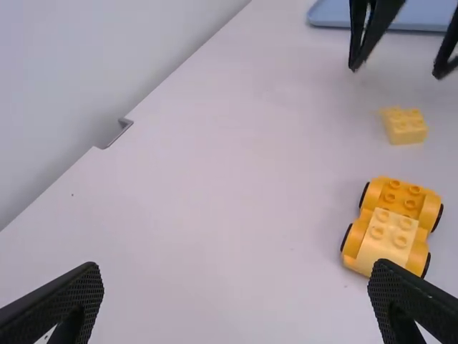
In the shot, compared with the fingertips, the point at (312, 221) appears higher.
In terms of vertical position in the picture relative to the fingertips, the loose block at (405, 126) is further up.
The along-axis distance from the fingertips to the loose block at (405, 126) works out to 21.7 cm.
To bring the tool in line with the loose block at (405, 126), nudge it right.
